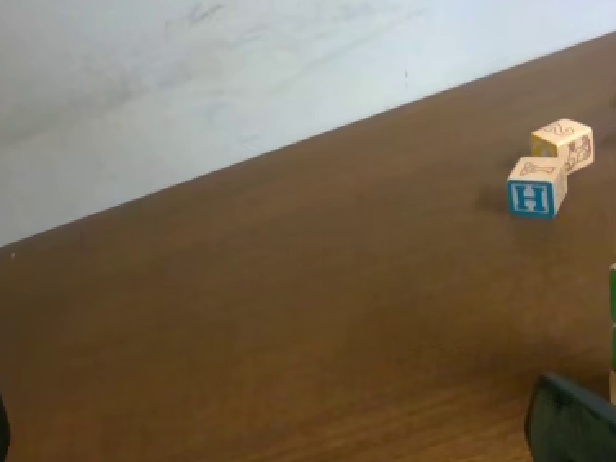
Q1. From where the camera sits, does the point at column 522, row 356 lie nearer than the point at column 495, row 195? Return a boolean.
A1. True

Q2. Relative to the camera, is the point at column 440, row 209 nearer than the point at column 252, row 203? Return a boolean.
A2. True

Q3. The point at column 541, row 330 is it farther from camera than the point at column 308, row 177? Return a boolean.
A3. False

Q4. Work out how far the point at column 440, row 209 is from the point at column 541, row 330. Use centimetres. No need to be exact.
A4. 15 centimeters.

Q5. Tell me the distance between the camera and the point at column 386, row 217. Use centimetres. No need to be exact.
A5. 44 centimeters.

